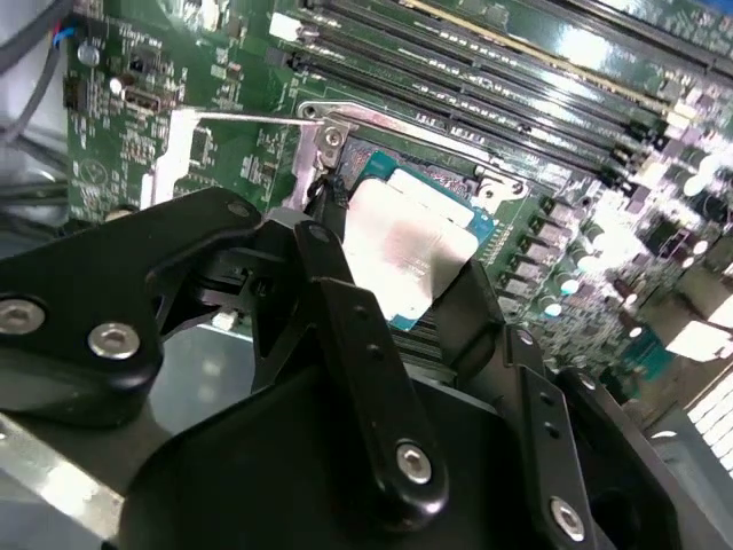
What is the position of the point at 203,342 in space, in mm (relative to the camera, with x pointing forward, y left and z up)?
(229, 82, -36)

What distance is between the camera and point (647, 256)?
0.213m

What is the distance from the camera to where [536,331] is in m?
0.238

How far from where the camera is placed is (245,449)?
0.062 meters

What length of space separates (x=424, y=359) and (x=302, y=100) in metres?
0.147

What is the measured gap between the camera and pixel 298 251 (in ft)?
0.346

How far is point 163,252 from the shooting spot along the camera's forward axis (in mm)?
83

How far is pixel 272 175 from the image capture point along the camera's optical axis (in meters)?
0.200

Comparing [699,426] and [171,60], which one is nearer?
[171,60]

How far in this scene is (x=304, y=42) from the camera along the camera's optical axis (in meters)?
0.166

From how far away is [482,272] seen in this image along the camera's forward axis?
150 millimetres

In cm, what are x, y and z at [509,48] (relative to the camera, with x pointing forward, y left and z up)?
(16.7, -5.4, 8.3)

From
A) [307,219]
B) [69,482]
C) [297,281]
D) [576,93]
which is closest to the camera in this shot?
[69,482]

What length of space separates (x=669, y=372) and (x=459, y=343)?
15.9cm

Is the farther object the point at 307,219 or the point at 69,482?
the point at 307,219

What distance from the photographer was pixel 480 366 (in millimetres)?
122

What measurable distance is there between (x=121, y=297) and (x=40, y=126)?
0.625 ft

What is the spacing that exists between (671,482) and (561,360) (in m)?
0.166

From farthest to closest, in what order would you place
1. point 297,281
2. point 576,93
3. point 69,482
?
1. point 576,93
2. point 297,281
3. point 69,482

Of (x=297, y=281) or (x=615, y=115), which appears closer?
(x=297, y=281)

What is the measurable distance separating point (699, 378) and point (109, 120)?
0.292 meters

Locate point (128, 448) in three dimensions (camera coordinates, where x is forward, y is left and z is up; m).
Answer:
(0.062, 0.032, -0.024)

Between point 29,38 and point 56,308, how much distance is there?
0.128m
